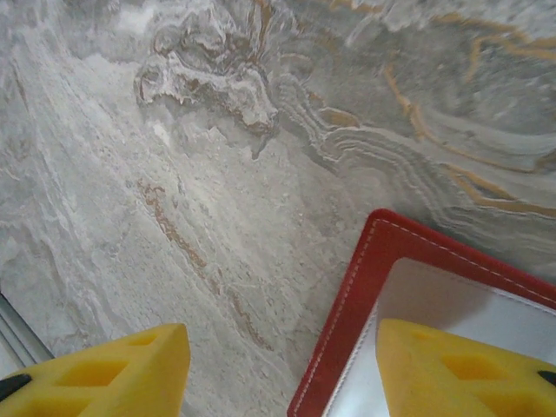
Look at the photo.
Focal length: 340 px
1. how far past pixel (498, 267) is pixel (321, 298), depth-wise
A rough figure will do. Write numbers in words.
forty-five millimetres
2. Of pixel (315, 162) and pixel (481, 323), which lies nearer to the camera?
pixel (481, 323)
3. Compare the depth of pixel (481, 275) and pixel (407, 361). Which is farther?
pixel (481, 275)
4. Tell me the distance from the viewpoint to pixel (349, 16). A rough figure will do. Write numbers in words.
one hundred fifteen millimetres
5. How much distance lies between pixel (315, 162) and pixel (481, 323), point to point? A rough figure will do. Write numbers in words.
seventy-five millimetres
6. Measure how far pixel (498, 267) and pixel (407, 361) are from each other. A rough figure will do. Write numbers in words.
forty-one millimetres
